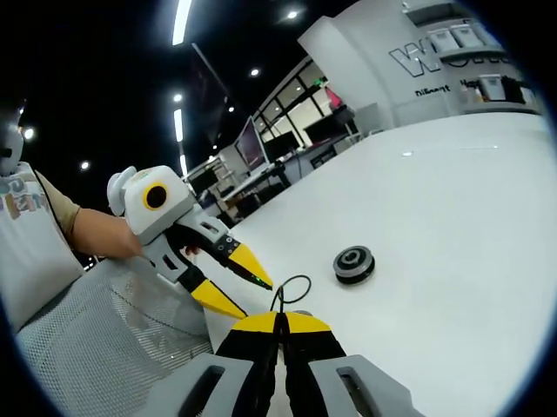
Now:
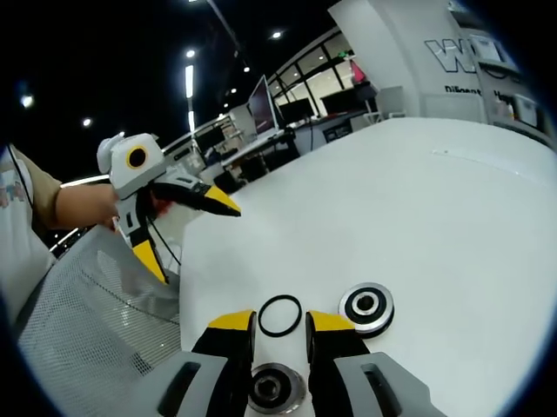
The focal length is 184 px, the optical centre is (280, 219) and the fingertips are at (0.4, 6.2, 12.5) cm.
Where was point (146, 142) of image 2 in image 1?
[166, 178]
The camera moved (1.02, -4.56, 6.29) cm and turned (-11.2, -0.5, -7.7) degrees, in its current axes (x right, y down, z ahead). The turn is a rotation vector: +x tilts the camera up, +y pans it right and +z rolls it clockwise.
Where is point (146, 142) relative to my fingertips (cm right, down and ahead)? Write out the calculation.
Same point in image 1: (166, 178)
Lens distortion: too large to triangulate
Depth by eye ≈ 16.2 cm
Right of the camera ≈ -16.0 cm
Down from the camera ≈ -9.2 cm
From the fingertips = (right, down, depth) - fingertips = (-16.0, -9.2, 16.2) - (0.4, 6.2, 12.5) = (-16.4, -15.4, 3.7) cm
Is that point where the fingertips would close? no
